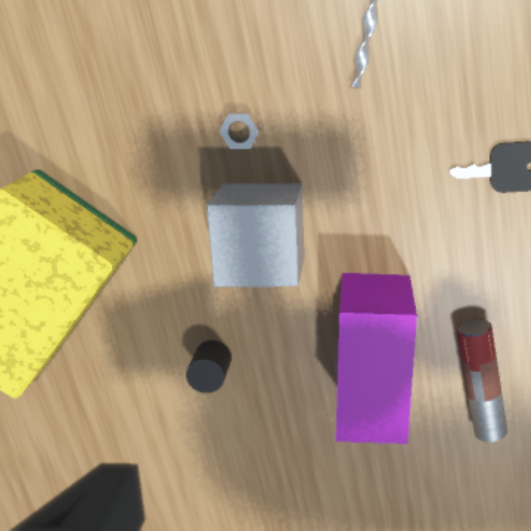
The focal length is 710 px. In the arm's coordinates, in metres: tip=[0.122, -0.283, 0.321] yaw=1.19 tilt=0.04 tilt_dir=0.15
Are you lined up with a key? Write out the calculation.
Key: pixel (508, 167)
Going straight down, the gripper lands at: (387, 144)
Offset right in the image ≈ 0.058 m
Offset up in the image ≈ -0.011 m
Image right, in the arm's axes = (cos(yaw), sin(yaw)) = (cos(1.19), sin(1.19)) = (0.372, 0.928)
Image up, in the arm's axes = (-sin(yaw), cos(yaw)) = (-0.928, 0.372)
Move = offset right × image right + offset up × image up = 0.058 × (0.372, 0.928) + (-0.011) × (-0.928, 0.372) = (0.032, 0.050) m
Target = tip + move = (0.122, -0.283) + (0.032, 0.050) = (0.154, -0.233) m
Length of the move = √(0.032² + 0.050²) = 0.059 m
Lined up (within 0.02 m)? 0.059 ≥ 0.02, so no
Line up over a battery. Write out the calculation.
Battery: pixel (483, 379)
Going straight down, the gripper lands at: (387, 144)
Offset right in the image ≈ 0.050 m
Offset up in the image ≈ -0.119 m
Image right, in the arm's axes = (cos(yaw), sin(yaw)) = (cos(1.19), sin(1.19)) = (0.372, 0.928)
Image up, in the arm's axes = (-sin(yaw), cos(yaw)) = (-0.928, 0.372)
Move = offset right × image right + offset up × image up = 0.050 × (0.372, 0.928) + (-0.119) × (-0.928, 0.372) = (0.129, 0.002) m
Target = tip + move = (0.122, -0.283) + (0.129, 0.002) = (0.251, -0.281) m
Length of the move = √(0.129² + 0.002²) = 0.129 m
Lined up before moving (within 0.02 m)? 0.129 ≥ 0.02, so no
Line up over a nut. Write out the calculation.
Nut: pixel (235, 140)
Going straight down, the gripper lands at: (387, 144)
Offset right in the image ≈ -0.071 m
Offset up in the image ≈ 0.003 m
Image right, in the arm's axes = (cos(yaw), sin(yaw)) = (cos(1.19), sin(1.19)) = (0.372, 0.928)
Image up, in the arm's axes = (-sin(yaw), cos(yaw)) = (-0.928, 0.372)
Move = offset right × image right + offset up × image up = -0.071 × (0.372, 0.928) + 0.003 × (-0.928, 0.372) = (-0.029, -0.065) m
Target = tip + move = (0.122, -0.283) + (-0.029, -0.065) = (0.093, -0.348) m
Length of the move = √((-0.029)² + (-0.065)²) = 0.071 m
Lined up before moving (within 0.02 m)? 0.071 ≥ 0.02, so no
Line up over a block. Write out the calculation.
Block: pixel (375, 357)
Going straight down, the gripper lands at: (387, 144)
Offset right in the image ≈ -0.006 m
Offset up in the image ≈ -0.089 m
Image right, in the arm's axes = (cos(yaw), sin(yaw)) = (cos(1.19), sin(1.19)) = (0.372, 0.928)
Image up, in the arm's axes = (-sin(yaw), cos(yaw)) = (-0.928, 0.372)
Move = offset right × image right + offset up × image up = -0.006 × (0.372, 0.928) + (-0.089) × (-0.928, 0.372) = (0.080, -0.039) m
Target = tip + move = (0.122, -0.283) + (0.080, -0.039) = (0.202, -0.322) m
Length of the move = √(0.080² + (-0.039)²) = 0.089 m
Lined up before moving (within 0.02 m)? 0.089 ≥ 0.02, so no
